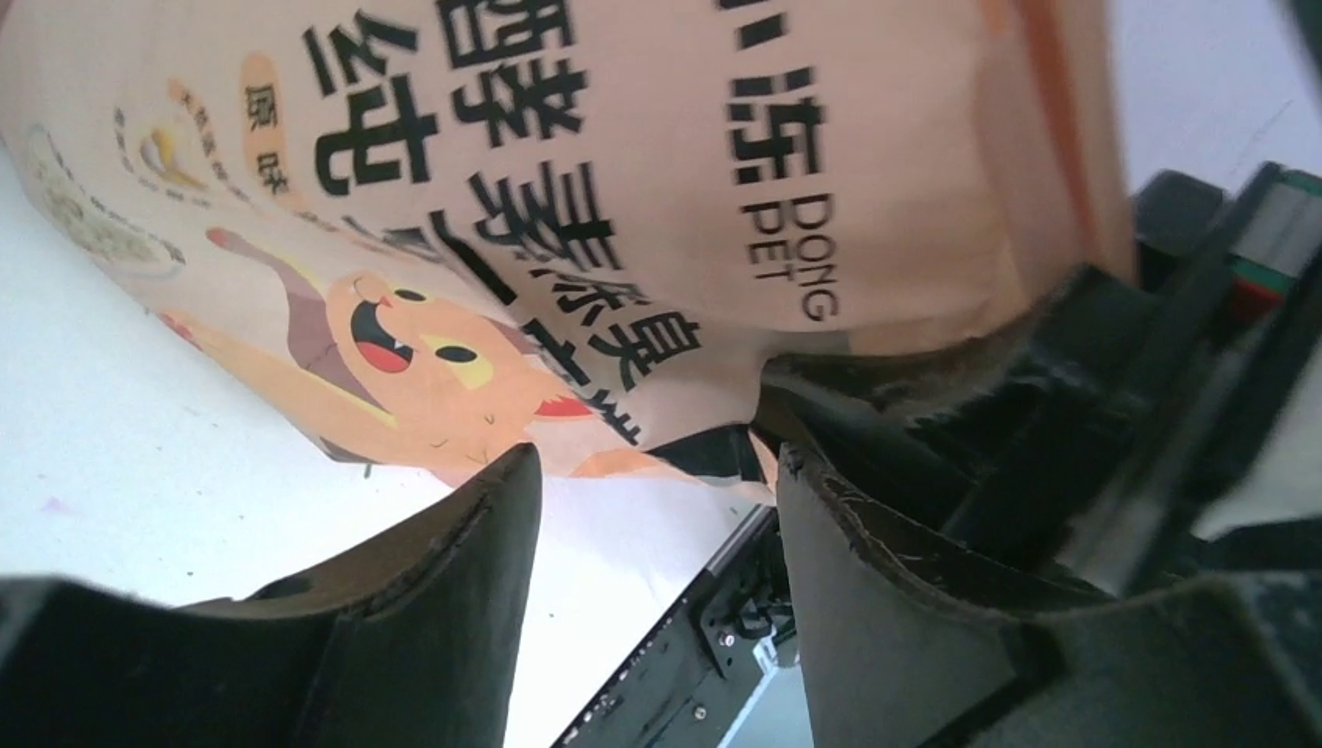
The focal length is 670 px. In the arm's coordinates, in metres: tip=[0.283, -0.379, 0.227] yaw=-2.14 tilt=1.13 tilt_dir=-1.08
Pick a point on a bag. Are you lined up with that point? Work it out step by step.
Bag: pixel (624, 204)
Where the gripper would land if lowered straight down: (657, 456)
Gap right in the image ≈ -0.035 m
Gap up in the image ≈ 0.044 m
Image right, in the arm's axes = (cos(yaw), sin(yaw)) = (cos(-2.14), sin(-2.14)) = (-0.539, -0.842)
Image up, in the arm's axes = (-sin(yaw), cos(yaw)) = (0.842, -0.539)
Move = gap right × image right + gap up × image up = -0.035 × (-0.539, -0.842) + 0.044 × (0.842, -0.539) = (0.056, 0.006) m
New position = tip + move = (0.283, -0.379) + (0.056, 0.006) = (0.339, -0.373) m
Length of the move = √(0.056² + 0.006²) = 0.056 m
Lined up (within 0.02 m)? 0.056 ≥ 0.02, so no
